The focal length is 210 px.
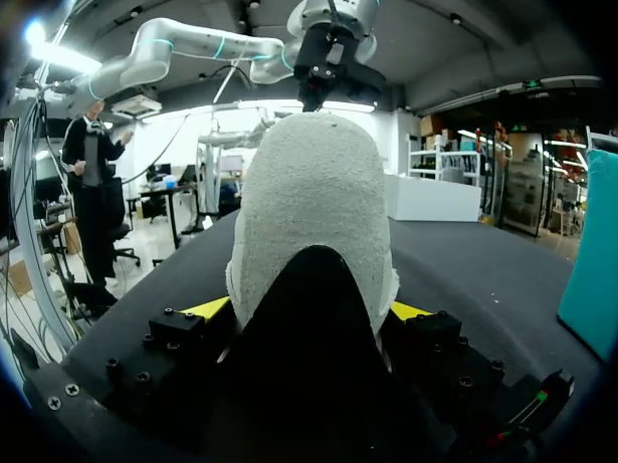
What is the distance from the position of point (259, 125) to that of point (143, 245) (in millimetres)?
2241

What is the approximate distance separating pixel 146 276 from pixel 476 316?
0.318 metres

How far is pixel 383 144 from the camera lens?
176.81 inches

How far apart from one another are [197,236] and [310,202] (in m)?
0.314

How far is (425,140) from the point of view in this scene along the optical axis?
420.4 centimetres

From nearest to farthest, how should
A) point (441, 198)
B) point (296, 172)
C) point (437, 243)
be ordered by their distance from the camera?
point (296, 172) < point (437, 243) < point (441, 198)

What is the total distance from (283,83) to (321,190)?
5120mm

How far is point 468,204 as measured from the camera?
455 millimetres

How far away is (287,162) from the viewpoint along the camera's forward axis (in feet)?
0.222

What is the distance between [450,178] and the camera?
9.140 feet

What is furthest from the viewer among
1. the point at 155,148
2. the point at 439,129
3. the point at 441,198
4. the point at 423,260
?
the point at 155,148

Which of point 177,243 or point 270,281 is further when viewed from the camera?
point 177,243

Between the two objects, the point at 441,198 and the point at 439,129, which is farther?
the point at 439,129

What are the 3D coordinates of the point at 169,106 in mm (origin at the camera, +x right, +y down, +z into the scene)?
(-3354, -2974, 3643)

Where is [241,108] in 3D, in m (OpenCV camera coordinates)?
(-1.469, -2.672, 3.939)

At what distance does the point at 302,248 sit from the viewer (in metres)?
0.068

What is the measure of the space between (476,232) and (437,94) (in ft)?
14.376

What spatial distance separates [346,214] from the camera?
69 millimetres

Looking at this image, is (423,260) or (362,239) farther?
(423,260)

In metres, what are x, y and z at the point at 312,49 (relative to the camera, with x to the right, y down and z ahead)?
(0.004, -0.192, 0.164)

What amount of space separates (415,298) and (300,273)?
141 mm

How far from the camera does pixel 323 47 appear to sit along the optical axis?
6.50 inches

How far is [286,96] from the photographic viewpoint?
4.048 m
